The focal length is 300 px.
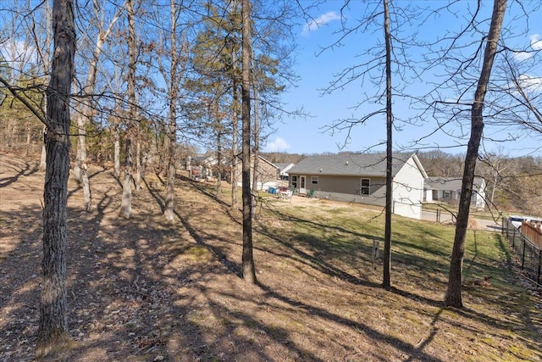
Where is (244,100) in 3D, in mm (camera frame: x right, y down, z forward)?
(-556, -1677, 6250)

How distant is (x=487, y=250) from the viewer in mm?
13547

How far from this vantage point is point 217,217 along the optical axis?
1295 cm

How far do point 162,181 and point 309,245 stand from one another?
1471 centimetres

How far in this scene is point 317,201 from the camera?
2452cm

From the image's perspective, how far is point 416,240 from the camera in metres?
14.1

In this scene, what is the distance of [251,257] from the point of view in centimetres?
638

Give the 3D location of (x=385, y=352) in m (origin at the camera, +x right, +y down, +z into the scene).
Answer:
(1.48, 2.21, 3.88)

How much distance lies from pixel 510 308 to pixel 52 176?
337 inches

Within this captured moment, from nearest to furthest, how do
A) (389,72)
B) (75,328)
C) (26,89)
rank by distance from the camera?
(26,89) < (75,328) < (389,72)

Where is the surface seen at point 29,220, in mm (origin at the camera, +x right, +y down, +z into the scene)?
(-6690, 1101, 8297)

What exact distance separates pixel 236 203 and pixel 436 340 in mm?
12171

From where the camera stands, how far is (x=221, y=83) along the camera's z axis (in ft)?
25.1

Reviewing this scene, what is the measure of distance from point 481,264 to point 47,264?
12.6m

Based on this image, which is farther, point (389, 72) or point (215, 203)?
point (215, 203)

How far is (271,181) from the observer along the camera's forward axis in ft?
117

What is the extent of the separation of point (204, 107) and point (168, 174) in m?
2.98

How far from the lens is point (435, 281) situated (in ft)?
27.0

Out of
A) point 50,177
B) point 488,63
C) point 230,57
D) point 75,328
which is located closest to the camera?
point 50,177

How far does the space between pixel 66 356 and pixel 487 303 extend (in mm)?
7745

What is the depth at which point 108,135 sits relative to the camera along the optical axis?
8.40m

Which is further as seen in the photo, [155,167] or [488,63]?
[155,167]

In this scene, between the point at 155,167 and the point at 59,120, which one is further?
the point at 155,167
